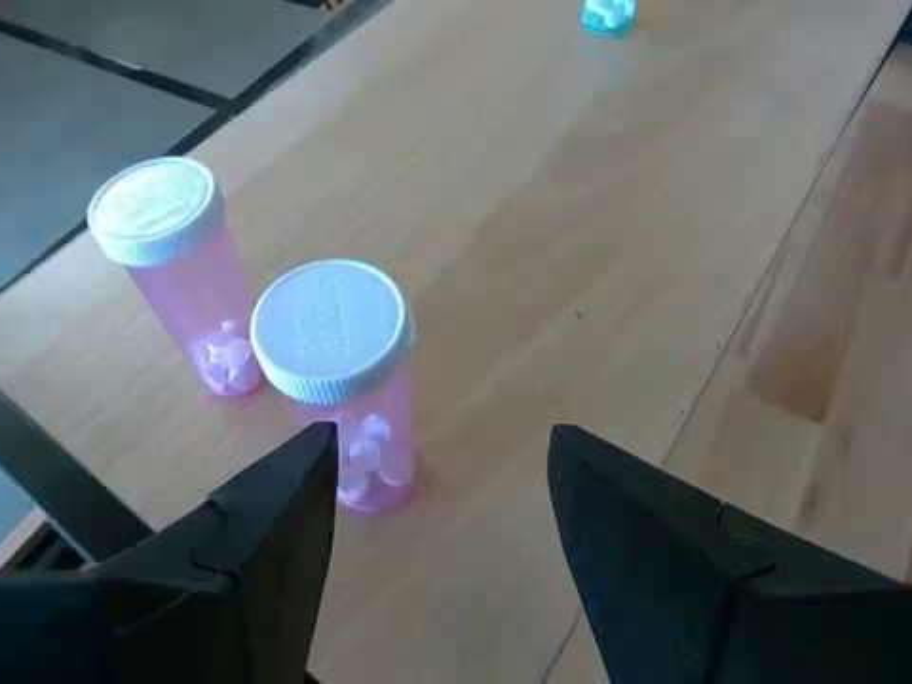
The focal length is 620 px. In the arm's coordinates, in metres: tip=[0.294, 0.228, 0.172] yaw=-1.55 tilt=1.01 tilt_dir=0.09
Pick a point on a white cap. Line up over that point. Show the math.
White cap: pixel (333, 329)
Spot straight below the gripper: (462, 538)
Error right in the image: about -0.019 m
Error up in the image: about 0.011 m
Image right, in the arm's axes = (cos(yaw), sin(yaw)) = (cos(-1.55), sin(-1.55)) = (0.021, -1.000)
Image up, in the arm's axes = (-sin(yaw), cos(yaw)) = (1.000, 0.021)
Move = error right * image right + error up * image up = -0.019 * (0.021, -1.000) + 0.011 * (1.000, 0.021) = (0.011, 0.019) m
Goal = tip + move = (0.294, 0.228) + (0.011, 0.019) = (0.305, 0.247) m
Distance to move = sqrt(0.011^2 + 0.019^2) = 0.022 m
Lined up already (within 0.02 m)? 0.022 >= 0.02, so no
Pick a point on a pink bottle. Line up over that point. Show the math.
Pink bottle: pixel (156, 211)
Spot straight below the gripper: (462, 538)
Error right in the image: about -0.055 m
Error up in the image: about 0.043 m
Image right, in the arm's axes = (cos(yaw), sin(yaw)) = (cos(-1.55), sin(-1.55)) = (0.021, -1.000)
Image up, in the arm's axes = (-sin(yaw), cos(yaw)) = (1.000, 0.021)
Move = error right * image right + error up * image up = -0.055 * (0.021, -1.000) + 0.043 * (1.000, 0.021) = (0.042, 0.056) m
Goal = tip + move = (0.294, 0.228) + (0.042, 0.056) = (0.336, 0.284) m
Distance to move = sqrt(0.042^2 + 0.056^2) = 0.070 m
Lined up already (within 0.02 m)? 0.070 >= 0.02, so no
